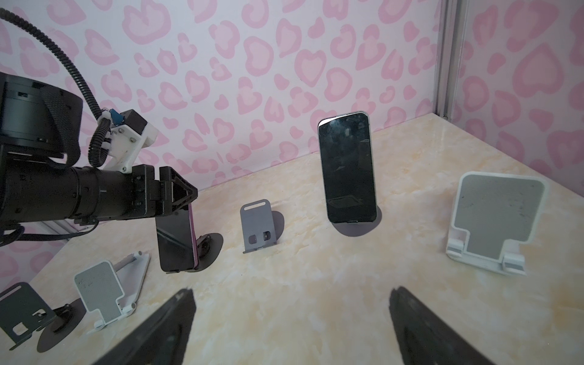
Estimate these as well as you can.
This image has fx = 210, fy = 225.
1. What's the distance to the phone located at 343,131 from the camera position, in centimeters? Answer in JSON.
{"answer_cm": 28.5}
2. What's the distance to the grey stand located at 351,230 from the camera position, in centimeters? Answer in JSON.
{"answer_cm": 33.5}
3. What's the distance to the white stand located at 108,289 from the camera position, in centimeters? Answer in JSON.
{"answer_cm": 34.6}
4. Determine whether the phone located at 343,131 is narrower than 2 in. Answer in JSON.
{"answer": false}
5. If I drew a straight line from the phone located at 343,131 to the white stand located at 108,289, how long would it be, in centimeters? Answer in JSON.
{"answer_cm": 45.4}
